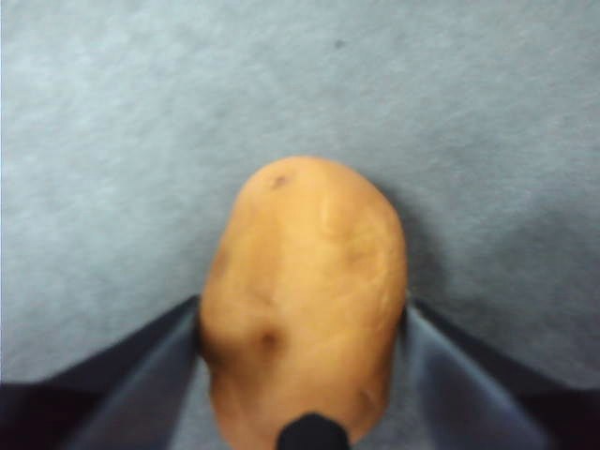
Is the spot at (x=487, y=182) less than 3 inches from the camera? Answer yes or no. no
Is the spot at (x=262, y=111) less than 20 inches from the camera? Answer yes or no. yes
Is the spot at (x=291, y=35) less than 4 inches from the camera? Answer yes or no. no
